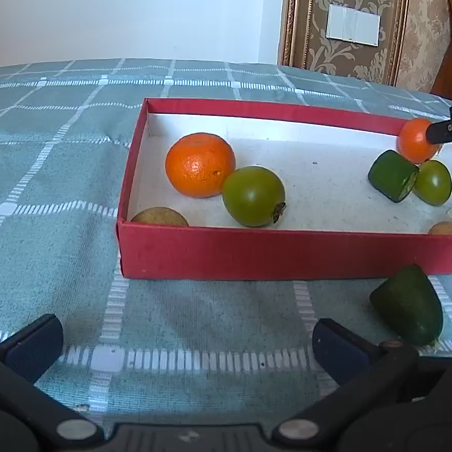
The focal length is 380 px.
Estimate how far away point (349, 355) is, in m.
0.106
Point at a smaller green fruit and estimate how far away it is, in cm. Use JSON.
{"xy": [433, 182], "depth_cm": 24.4}
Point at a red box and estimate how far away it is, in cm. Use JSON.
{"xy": [249, 252], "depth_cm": 17.0}
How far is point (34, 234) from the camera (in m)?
0.209
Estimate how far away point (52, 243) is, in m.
0.202
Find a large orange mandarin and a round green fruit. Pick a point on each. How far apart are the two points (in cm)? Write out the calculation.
Large orange mandarin: pixel (200, 164), depth ≈ 22.1 cm
Round green fruit: pixel (253, 196), depth ≈ 20.2 cm
Offset across the image ≈ 3.5 cm
Depth offset = 22.1 − 20.2 = 1.9 cm
Distance = √(offset across the image² + depth offset²) = √(3.5² + 1.9²) = 4.0 cm
